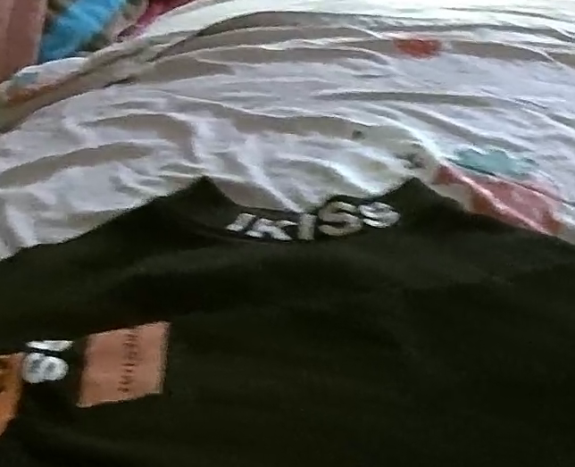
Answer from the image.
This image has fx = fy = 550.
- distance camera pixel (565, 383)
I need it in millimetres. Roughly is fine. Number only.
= 189
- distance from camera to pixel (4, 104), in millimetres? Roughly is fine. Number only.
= 585
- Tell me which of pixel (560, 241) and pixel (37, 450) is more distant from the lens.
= pixel (560, 241)
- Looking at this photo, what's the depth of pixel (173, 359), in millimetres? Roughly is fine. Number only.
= 243
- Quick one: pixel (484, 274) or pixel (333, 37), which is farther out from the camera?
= pixel (333, 37)
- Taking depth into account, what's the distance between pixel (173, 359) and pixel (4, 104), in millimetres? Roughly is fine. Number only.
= 498
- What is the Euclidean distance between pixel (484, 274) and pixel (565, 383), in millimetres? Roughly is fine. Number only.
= 75
